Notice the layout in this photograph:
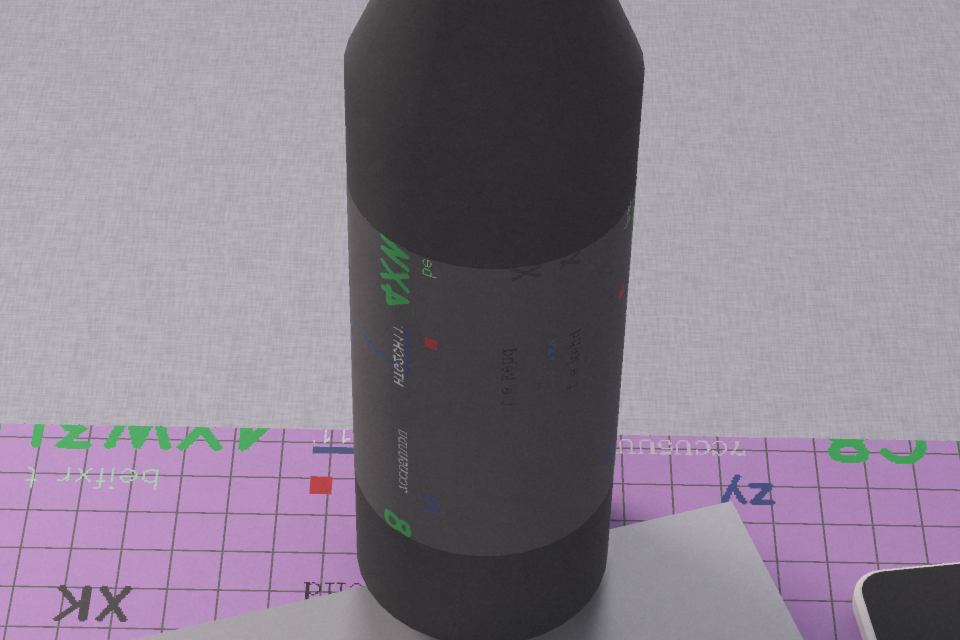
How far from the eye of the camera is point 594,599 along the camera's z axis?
760mm

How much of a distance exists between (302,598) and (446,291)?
0.485 feet

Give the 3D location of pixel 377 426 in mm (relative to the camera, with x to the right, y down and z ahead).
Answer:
(-28, 29, 704)

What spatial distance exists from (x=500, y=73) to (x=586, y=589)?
0.658 feet

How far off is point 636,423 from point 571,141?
149.8 centimetres

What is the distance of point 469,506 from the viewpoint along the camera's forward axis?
2.314 ft

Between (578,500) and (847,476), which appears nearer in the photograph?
(578,500)

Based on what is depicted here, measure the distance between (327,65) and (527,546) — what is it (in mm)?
1759

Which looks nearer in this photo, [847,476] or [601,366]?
[601,366]

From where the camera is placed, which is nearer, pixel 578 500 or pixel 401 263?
pixel 401 263

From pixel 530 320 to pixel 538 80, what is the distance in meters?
0.073

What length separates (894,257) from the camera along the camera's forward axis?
226.1cm

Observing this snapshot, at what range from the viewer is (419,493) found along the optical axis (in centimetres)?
70.8

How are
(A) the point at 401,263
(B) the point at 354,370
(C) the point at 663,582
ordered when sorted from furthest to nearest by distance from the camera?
(C) the point at 663,582
(B) the point at 354,370
(A) the point at 401,263

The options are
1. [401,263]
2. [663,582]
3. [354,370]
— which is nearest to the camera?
[401,263]

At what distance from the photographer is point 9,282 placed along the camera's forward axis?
222.0cm

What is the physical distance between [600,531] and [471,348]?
0.343 ft

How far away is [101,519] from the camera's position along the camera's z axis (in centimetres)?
78.1

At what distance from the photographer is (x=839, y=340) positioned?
218.4 centimetres

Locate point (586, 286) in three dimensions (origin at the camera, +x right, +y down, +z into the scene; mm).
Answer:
(27, -9, 660)

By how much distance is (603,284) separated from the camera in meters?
0.666

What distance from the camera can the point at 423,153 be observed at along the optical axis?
622 mm

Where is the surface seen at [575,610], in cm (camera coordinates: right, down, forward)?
(2.8, 8.6, 75.4)
